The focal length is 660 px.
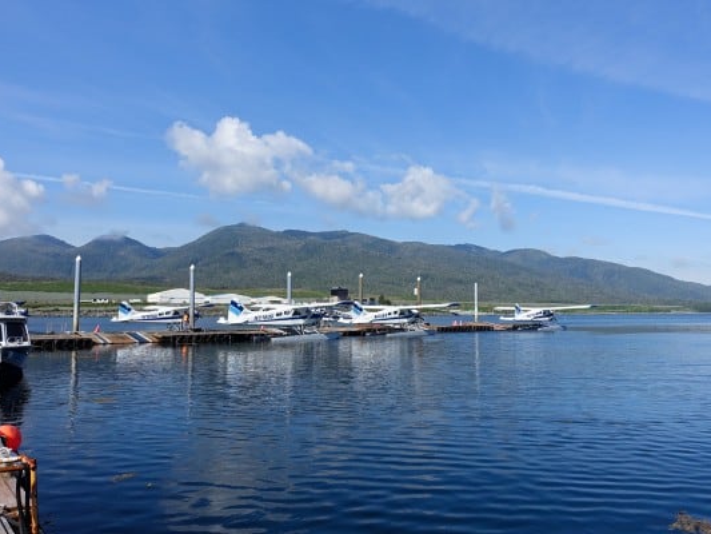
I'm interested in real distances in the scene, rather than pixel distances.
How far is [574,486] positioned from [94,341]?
185 feet

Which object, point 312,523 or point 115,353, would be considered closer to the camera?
point 312,523

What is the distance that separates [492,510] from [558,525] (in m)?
1.43

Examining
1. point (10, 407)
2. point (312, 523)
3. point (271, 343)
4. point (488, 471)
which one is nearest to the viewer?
point (312, 523)

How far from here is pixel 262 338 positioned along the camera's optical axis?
7378 centimetres

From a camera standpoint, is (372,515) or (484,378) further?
(484,378)

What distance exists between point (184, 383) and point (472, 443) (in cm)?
1989

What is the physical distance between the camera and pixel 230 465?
17.6 metres

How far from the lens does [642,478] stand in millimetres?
16583

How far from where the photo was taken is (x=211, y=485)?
15.8 m

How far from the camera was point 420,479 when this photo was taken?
53.4 feet

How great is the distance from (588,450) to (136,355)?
42.6m

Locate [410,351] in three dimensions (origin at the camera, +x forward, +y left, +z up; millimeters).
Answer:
(60325, -4974, -7737)

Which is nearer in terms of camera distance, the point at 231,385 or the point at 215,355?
the point at 231,385

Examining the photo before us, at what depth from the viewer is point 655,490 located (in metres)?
15.6

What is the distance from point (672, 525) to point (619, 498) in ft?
5.89

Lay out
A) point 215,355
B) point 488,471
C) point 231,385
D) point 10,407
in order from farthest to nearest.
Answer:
1. point 215,355
2. point 231,385
3. point 10,407
4. point 488,471

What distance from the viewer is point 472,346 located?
69.0 metres

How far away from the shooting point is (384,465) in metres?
17.6

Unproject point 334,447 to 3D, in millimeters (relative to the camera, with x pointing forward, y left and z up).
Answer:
(19652, 635, -5372)

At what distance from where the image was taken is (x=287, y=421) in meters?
24.1

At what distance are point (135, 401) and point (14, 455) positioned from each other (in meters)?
16.8

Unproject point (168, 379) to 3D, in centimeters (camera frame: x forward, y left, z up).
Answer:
(3721, 1051, -635)
